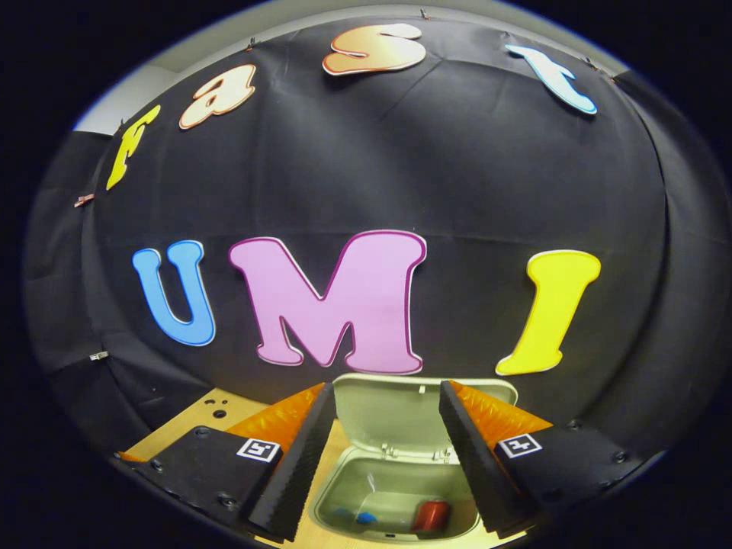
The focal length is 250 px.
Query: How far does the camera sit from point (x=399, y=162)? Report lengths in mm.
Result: The depth is 321 millimetres.
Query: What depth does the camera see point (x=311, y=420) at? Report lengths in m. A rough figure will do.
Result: Roughly 0.10 metres.
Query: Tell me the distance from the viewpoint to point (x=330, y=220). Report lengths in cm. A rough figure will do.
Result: I'd estimate 36 centimetres.
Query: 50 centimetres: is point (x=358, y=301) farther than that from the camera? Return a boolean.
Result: False
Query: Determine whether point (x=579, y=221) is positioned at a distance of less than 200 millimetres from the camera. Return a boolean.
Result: False
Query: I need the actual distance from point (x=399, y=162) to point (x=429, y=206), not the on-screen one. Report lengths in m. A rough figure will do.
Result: 0.08 metres or so.
